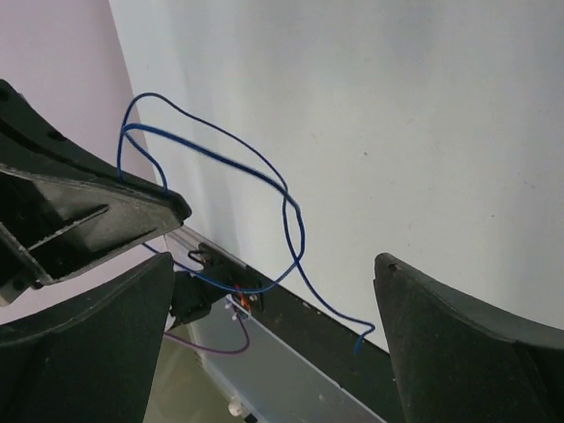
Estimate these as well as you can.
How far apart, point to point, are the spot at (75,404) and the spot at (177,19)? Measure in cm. Estimated: 57.5 cm.
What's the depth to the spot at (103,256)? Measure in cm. The depth is 19.7 cm.
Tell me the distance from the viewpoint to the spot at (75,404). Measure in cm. About 7.4 cm from the camera.
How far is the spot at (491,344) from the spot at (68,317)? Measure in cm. It's about 8.5 cm.
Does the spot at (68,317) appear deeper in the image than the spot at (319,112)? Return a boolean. False
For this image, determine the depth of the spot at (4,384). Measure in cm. Looks like 5.5 cm.
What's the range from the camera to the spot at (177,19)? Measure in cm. 54.2 cm or so.
